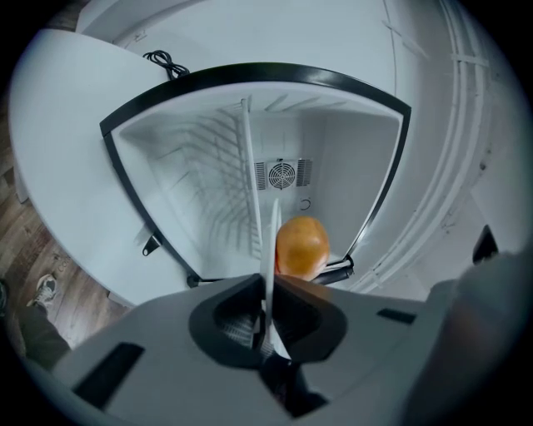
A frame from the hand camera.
> How wide do my fingers need to spread to hold the fan grille at 281,175? Answer in m. Just the number.
0.082
> Which one is deeper in the image, the orange food or the fan grille at 281,175?
fan grille
